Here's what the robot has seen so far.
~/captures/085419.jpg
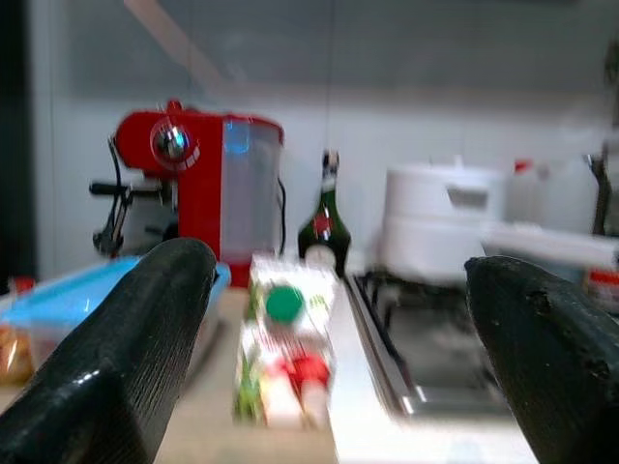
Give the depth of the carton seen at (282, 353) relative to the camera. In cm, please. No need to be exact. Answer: roughly 29 cm
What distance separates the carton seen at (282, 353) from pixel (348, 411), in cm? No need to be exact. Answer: roughly 8 cm
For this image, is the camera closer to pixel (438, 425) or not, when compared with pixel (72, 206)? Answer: yes
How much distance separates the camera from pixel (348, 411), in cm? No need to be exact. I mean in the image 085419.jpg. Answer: roughly 32 cm
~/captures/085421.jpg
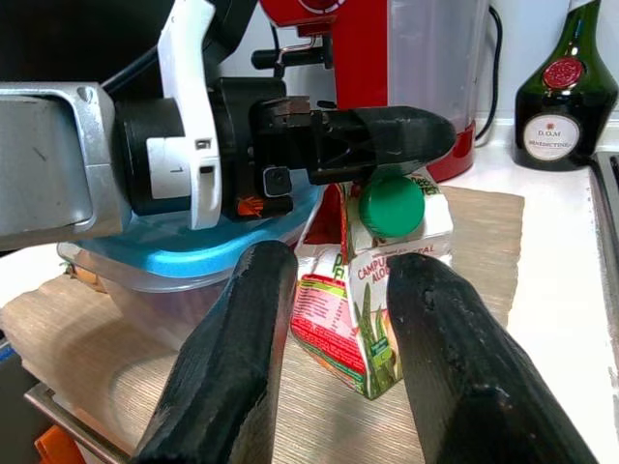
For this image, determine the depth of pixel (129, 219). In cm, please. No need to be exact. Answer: roughly 15 cm
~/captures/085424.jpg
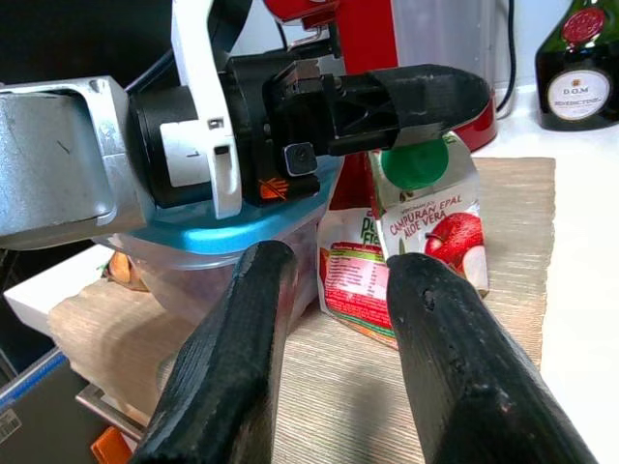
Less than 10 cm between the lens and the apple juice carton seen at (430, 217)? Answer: no
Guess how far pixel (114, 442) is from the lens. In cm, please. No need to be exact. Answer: roughly 45 cm
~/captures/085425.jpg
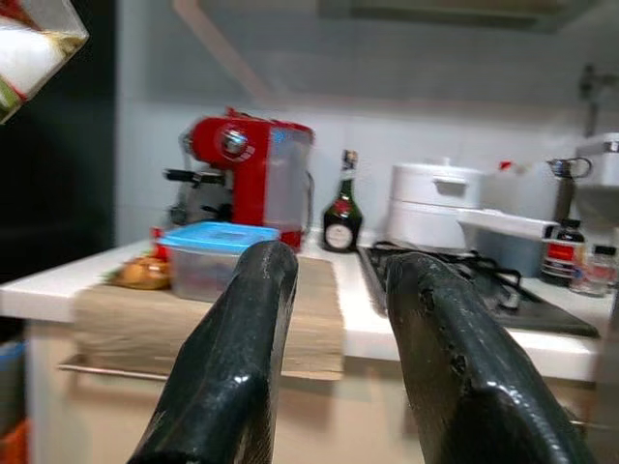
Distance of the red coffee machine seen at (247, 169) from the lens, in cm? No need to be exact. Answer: roughly 82 cm
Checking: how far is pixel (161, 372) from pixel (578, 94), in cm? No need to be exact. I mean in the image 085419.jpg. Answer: roughly 102 cm
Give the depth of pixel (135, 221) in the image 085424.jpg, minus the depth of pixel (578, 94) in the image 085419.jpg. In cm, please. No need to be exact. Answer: -69 cm
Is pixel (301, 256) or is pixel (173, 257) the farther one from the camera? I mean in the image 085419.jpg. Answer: pixel (301, 256)
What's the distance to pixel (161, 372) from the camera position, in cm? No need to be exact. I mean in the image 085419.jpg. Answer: roughly 7 cm
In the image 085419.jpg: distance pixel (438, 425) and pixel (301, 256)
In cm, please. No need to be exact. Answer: roughly 47 cm
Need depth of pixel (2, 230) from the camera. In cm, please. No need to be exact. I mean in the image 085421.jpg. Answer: roughly 12 cm
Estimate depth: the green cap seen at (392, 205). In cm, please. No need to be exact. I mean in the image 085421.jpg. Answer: roughly 18 cm
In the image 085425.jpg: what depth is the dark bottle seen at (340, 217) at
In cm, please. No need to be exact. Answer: roughly 92 cm
